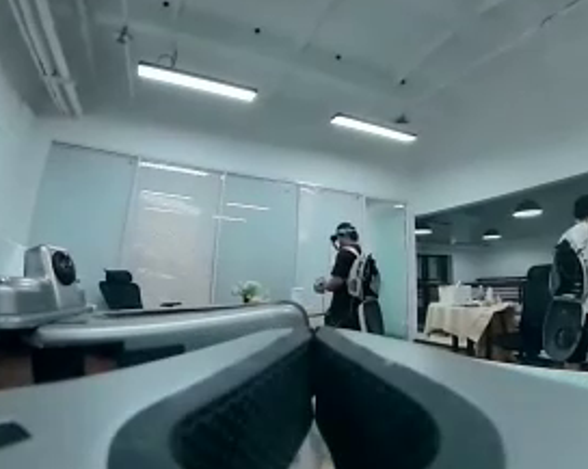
(1) Depth to the spot at 128,132, please. Give it in meters. Answer in a sentence.
Solution: It's about 3.63 m away.
(2) Which of these two is further from the camera: the spot at 180,258, the spot at 422,126? Tell me briefly.
Solution: Looks like the spot at 422,126.
(3) Can you tell me whether the spot at 586,150 or the spot at 277,91 is closer to the camera? Answer in a sentence.
Solution: The spot at 586,150 sits closer.
(4) Give me the range from the camera to the spot at 210,297. Give it in meters. Tell me briefly.
Solution: About 3.94 m.
(5) How far off is the spot at 148,156 from whoever took this picture, in meters? Answer in a sentence.
Solution: That's 3.72 m.
(6) How far is the spot at 422,126 located from the spot at 180,258, in meters? Answer in a sentence.
Solution: It comes to 4.21 m.
